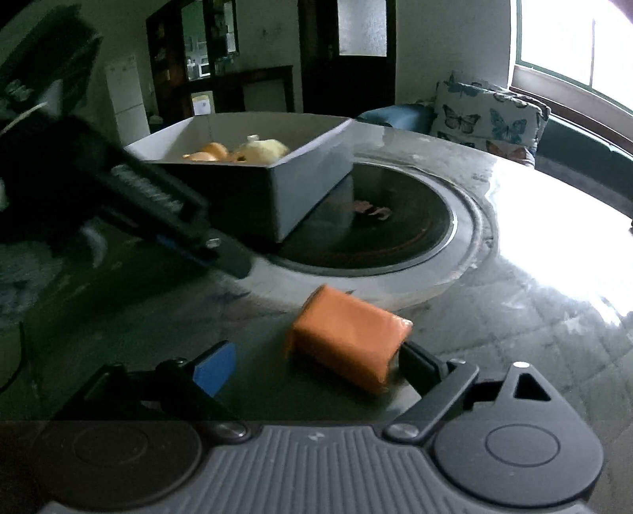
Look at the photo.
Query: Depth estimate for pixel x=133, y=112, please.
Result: Around 295.6 cm.
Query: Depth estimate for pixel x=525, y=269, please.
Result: Around 21.1 cm.
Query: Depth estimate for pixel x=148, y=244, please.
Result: Around 25.9 cm.
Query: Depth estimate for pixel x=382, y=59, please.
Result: Around 174.9 cm.
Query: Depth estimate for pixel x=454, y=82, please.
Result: Around 126.6 cm.
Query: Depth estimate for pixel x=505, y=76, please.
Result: Around 118.0 cm.
